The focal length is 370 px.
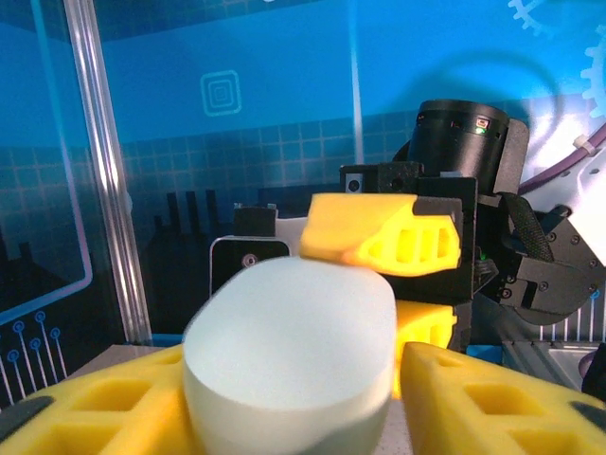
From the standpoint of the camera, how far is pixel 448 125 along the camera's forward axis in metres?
0.221

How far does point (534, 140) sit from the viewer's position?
57.1cm

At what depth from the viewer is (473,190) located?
14.7 centimetres

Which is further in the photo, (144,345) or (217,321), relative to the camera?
(144,345)

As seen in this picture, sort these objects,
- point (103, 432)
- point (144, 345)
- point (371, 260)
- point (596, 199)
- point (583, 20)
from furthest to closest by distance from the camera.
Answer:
point (144, 345), point (583, 20), point (596, 199), point (371, 260), point (103, 432)

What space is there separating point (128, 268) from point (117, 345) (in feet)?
0.516

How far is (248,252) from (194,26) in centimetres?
62.6

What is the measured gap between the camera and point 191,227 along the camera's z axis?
742mm

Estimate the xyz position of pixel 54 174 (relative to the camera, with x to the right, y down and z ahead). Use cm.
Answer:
(-43.9, -9.2, 64.4)

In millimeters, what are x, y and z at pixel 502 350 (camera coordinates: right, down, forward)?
(341, 211, 625)

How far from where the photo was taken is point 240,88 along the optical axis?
664 mm

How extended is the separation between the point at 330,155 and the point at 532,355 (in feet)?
1.512

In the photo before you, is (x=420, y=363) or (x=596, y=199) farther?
(x=596, y=199)

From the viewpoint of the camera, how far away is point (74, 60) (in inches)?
27.17

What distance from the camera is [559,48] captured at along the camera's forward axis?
0.539 metres

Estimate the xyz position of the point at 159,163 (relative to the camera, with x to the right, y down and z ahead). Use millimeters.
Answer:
(-285, -126, 730)

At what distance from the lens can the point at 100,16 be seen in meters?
0.699

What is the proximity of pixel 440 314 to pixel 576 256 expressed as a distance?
0.161 meters

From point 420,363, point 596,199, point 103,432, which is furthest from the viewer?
point 596,199

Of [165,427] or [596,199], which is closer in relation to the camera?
[165,427]

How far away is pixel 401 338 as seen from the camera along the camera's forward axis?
11.2cm

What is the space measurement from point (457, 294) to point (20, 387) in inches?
27.39

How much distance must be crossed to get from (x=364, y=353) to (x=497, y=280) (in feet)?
0.683
